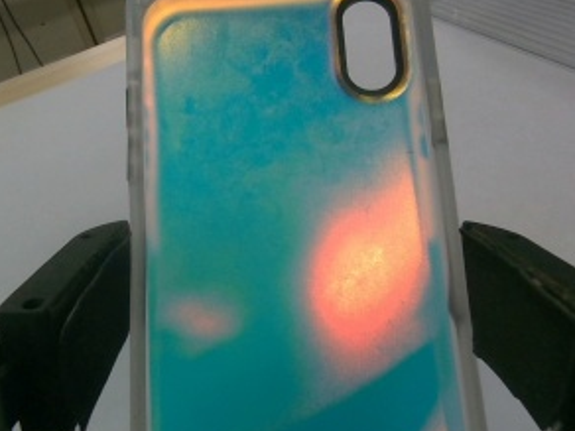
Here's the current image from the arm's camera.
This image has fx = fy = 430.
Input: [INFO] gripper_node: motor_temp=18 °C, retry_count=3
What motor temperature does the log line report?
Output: The log line reports a motor temperature of 18 °C.
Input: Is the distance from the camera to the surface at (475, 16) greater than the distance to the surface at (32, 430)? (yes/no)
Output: yes
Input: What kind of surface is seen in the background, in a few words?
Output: A plain, pale grey-white surface
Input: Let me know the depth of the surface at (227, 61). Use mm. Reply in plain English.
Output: Around 86 millimeters.
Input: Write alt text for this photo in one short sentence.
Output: A translucent-edged case with blue and glowing orange patches sits between two black gripper fingers.
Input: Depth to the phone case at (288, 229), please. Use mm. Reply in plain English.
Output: I'd estimate 82 millimeters.
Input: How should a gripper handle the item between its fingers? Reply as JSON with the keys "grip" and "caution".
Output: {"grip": "hold it by its two long side edges", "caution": "squeeze gently so the edges don't bend or slip"}
